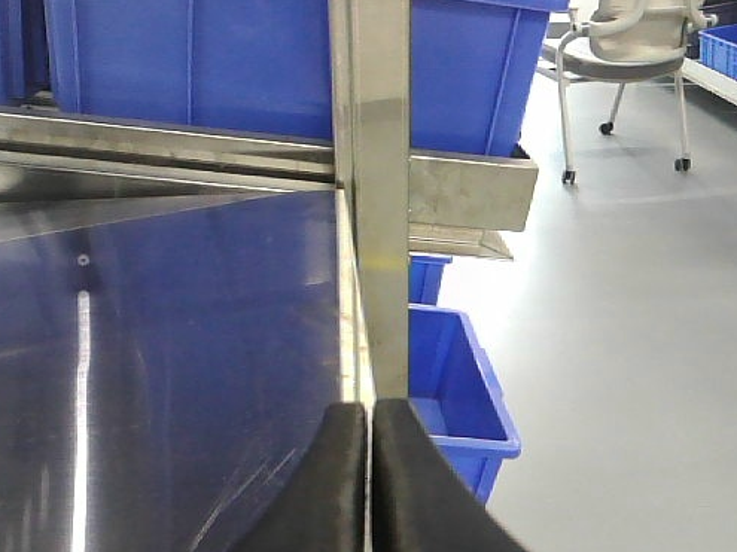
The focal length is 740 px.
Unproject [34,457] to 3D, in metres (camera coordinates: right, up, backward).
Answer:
(-0.150, -0.082, -0.334)

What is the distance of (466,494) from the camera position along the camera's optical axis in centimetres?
8.7

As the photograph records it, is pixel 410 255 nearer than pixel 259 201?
No

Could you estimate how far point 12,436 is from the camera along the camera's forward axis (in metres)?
0.345

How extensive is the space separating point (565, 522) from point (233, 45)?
102.5 cm

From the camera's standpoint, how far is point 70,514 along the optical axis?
0.995 ft

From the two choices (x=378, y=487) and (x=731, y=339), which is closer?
(x=378, y=487)

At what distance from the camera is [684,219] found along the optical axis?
240.2 centimetres

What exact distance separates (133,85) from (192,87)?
0.178ft

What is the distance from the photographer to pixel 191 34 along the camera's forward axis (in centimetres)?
66.4

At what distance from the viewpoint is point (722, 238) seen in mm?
2283

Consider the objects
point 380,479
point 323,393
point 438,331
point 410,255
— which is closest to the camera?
point 380,479

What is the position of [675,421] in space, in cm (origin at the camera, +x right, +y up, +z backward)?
(63.6, -30.3, -154.6)

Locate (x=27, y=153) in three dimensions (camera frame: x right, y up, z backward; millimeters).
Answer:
(-298, 107, -647)

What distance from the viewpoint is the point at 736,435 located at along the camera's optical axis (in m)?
1.507

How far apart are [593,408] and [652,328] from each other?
388 millimetres

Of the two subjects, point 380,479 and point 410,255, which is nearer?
point 380,479

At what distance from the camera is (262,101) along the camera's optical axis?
2.280 feet

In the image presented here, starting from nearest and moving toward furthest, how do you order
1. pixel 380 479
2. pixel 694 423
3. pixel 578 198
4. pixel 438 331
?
pixel 380 479 → pixel 438 331 → pixel 694 423 → pixel 578 198

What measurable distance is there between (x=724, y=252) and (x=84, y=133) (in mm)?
2033

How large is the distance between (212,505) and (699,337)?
1746mm

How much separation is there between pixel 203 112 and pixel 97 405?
1.305 feet

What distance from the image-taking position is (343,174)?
633 mm
